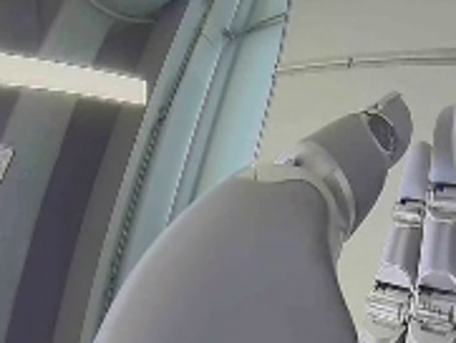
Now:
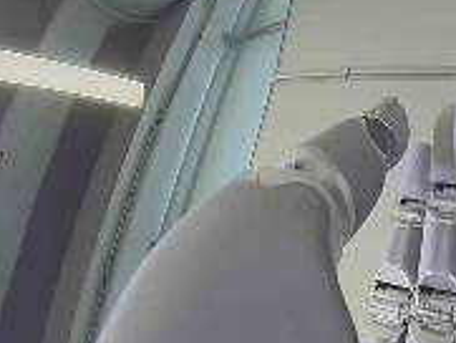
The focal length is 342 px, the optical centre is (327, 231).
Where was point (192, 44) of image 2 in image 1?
[192, 40]
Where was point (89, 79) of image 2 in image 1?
[91, 79]
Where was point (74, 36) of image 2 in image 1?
[74, 38]
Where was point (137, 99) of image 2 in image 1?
[139, 97]
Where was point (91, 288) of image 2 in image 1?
[100, 288]
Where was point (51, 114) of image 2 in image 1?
[55, 116]
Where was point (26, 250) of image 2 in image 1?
[33, 254]
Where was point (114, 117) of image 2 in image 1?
[117, 115]
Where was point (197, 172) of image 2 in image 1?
[202, 168]
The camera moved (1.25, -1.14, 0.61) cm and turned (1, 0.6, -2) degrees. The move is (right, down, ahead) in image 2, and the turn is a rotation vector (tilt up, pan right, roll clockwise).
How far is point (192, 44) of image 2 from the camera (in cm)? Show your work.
Same point in image 1: (192, 40)
Lens distortion: too large to triangulate
Estimated depth ≈ 178.3 cm
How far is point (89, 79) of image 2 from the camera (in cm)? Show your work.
Same point in image 1: (91, 79)
Lens distortion: too large to triangulate
Estimated depth ≈ 105.7 cm
